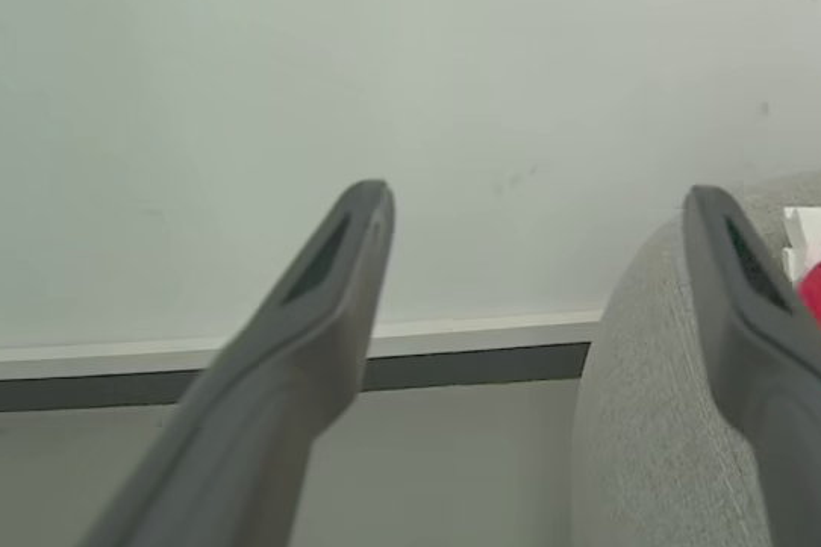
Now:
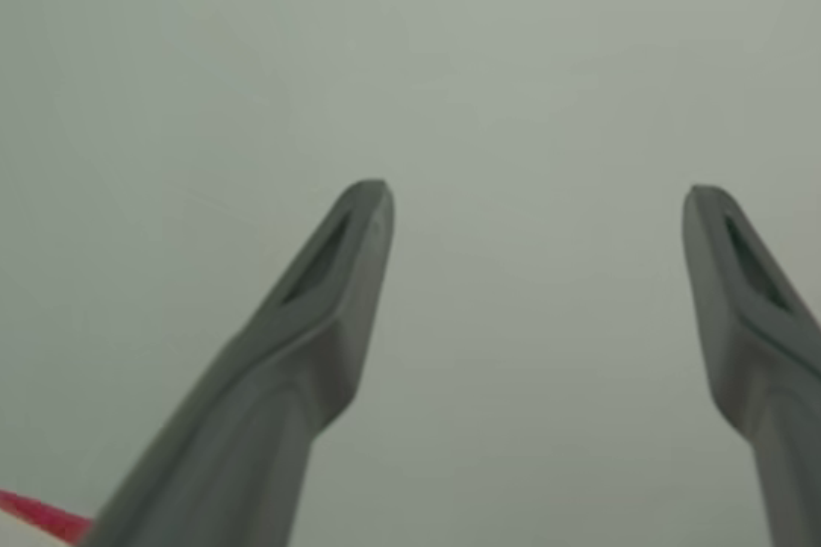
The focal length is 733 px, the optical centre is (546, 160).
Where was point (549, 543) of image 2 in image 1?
hidden
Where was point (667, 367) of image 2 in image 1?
[507, 24]
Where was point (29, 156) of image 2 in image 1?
out of view
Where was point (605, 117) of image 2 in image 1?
out of view
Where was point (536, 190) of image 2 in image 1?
out of view
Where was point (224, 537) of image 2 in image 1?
on the gripper
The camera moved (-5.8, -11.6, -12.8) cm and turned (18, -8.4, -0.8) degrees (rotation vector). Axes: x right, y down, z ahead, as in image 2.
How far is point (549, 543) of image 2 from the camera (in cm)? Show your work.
In image 1: hidden, so can't triangulate
Depth by eye ≈ 69.5 cm
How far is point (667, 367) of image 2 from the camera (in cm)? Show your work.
In image 1: (507, 24)
Lens distortion: small
Without the rotation = (507, 24) rotated by (-18, 8.4, 0.8) degrees = (616, 257)
Shift in y = 257 − 367 = -110 px
Pixels from centre = 257 − 160 = 97 px
Depth = (focal length × move down − pixels from centre × move ahead) / shift = (733 × (-11.6) − 97 × (-12.8)) / (-110) = (-8502.8 − (-1241.6)) / (-110) = -7261.2 / (-110) = 66.0 cm
